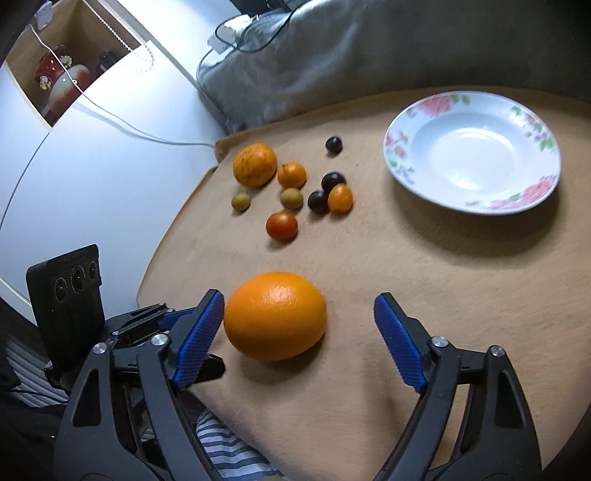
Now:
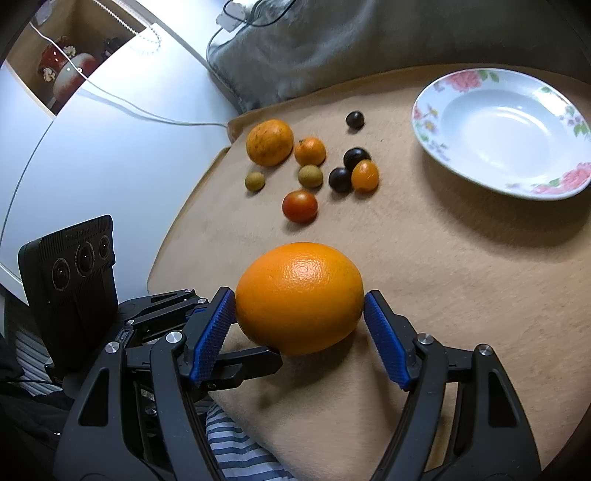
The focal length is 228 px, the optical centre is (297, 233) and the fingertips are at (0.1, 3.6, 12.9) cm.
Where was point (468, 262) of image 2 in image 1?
[430, 273]
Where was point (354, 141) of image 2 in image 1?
[332, 165]
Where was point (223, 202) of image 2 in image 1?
[210, 221]
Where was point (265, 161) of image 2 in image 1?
[250, 183]
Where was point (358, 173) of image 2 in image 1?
[334, 196]
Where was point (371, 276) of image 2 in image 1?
[344, 287]
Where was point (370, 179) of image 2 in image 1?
[344, 202]
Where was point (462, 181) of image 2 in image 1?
[424, 202]
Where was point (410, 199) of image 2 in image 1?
[380, 218]
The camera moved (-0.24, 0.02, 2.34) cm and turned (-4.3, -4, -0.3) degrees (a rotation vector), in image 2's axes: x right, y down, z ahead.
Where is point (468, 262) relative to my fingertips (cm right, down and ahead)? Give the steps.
Same point in image 1: (430, 273)
Lens distortion: too large to triangulate
Depth by eye ~ 11.0 cm
Right of the camera ~ 10.5 cm
Down from the camera ~ 1.8 cm
From the fingertips = (right, down, depth) - fingertips = (10.5, 1.8, 11.0) - (0.1, 3.6, 12.9) = (10.4, -1.8, -1.9) cm
Between the fingers? no
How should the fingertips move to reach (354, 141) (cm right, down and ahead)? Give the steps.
Same point in image 1: (332, 165)
Lens distortion: small
Without the rotation = (332, 165) rotated by (4.3, 4, 0.3) degrees = (350, 145)
Shift in x = 350 - 354 = -4 px, too small to triangulate
Depth by eye ~ 23.7 cm
Right of the camera ~ 6.5 cm
Down from the camera ~ -10.4 cm
From the fingertips = (right, down, depth) - fingertips = (6.5, -10.4, 23.7) - (0.1, 3.6, 12.9) = (6.4, -14.0, 10.8) cm
Between the fingers? no
